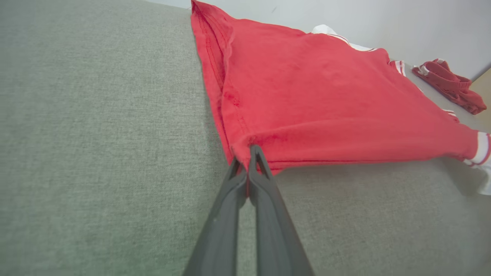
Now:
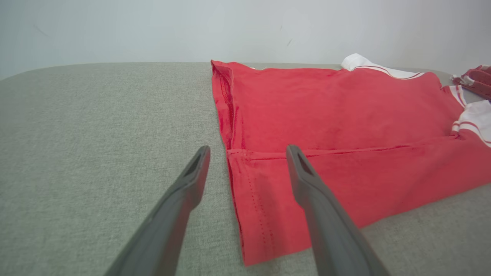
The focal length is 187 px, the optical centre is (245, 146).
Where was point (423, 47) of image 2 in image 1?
[396, 40]
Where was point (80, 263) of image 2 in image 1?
[42, 138]
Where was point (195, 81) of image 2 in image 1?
[172, 19]
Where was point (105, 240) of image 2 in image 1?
[69, 124]
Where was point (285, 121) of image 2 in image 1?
[253, 65]
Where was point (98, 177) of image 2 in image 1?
[65, 76]
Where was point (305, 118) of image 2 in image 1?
[272, 66]
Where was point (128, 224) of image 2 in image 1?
[93, 114]
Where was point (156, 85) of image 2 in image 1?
[131, 14]
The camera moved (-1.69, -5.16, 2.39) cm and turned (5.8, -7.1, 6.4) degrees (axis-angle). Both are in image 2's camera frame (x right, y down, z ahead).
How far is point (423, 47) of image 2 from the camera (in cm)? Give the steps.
In image 1: (396, 40)
Lens distortion: too large to triangulate
Estimated depth ≈ 61.0 cm
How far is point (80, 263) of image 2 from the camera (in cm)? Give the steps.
In image 1: (42, 138)
Lens distortion: too large to triangulate
Estimated depth ≈ 10.9 cm
